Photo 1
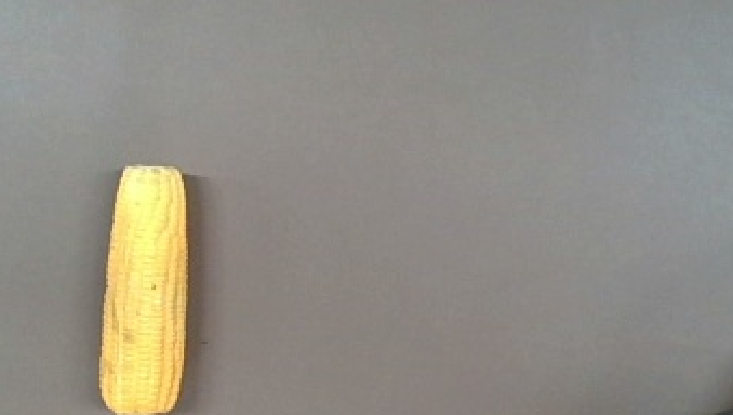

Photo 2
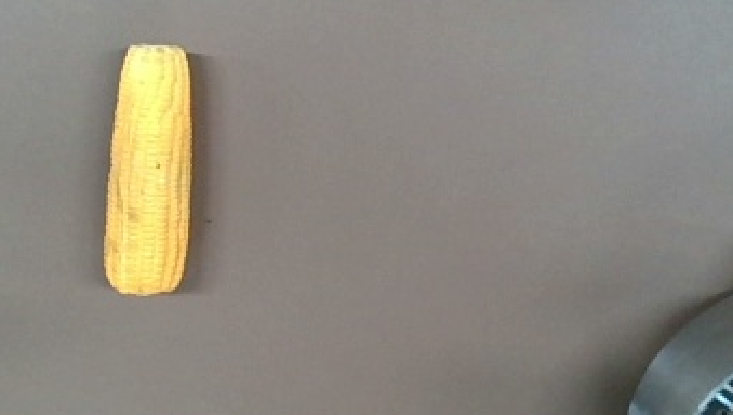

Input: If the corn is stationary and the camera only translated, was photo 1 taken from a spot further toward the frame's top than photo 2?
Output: Yes
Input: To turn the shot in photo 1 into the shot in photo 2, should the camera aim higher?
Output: No
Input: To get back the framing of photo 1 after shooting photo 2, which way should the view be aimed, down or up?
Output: Up
